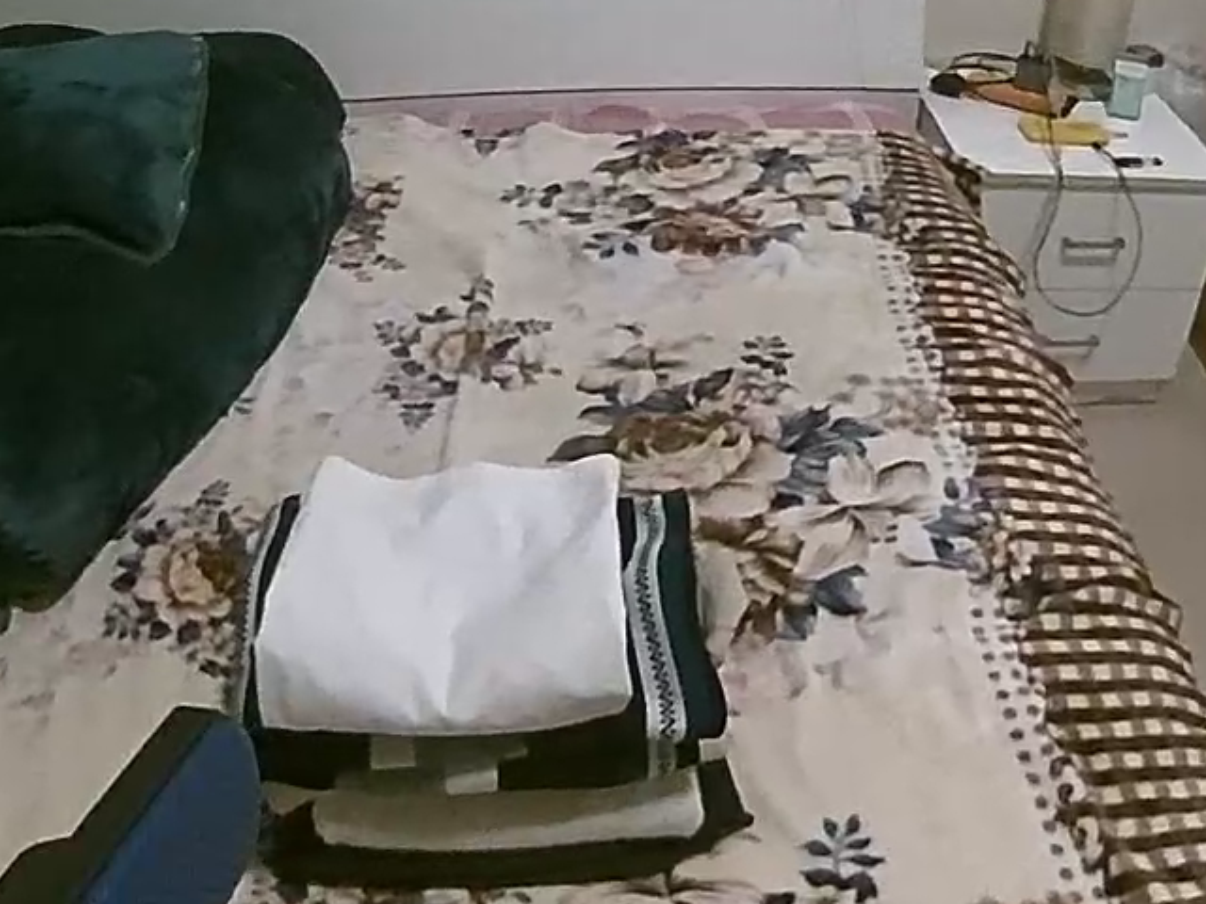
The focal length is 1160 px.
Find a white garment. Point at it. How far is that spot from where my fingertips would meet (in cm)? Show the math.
Where the fingertips would meet: pixel (733, 696), depth ~ 12.9 cm
White garment: pixel (438, 605), depth ~ 65.2 cm
Forward = object depth - fingertip depth = 65.2 - 12.9 = 52.3 cm
Right of the fingertips ~ -16.7 cm
Down from the fingertips ~ 9.6 cm
Straight-line distance = sqrt(forward**2 + right**2 + down**2) = sqrt(52.3**2 + (-16.7)**2 + 9.6**2) = 55.7 cm
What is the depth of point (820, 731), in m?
0.804
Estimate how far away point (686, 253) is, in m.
1.321
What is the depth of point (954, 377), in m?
1.149
